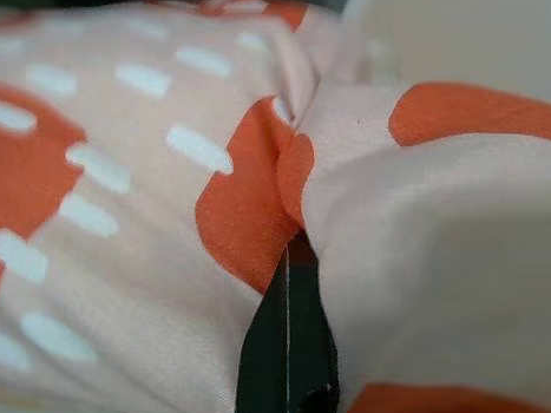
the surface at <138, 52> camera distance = 12 cm
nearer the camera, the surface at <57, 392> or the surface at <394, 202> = the surface at <394, 202>
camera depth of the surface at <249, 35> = 13 cm
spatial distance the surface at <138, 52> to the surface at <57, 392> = 8 cm
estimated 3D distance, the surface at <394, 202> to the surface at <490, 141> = 2 cm
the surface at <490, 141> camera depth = 9 cm
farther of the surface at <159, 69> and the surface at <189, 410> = the surface at <159, 69>
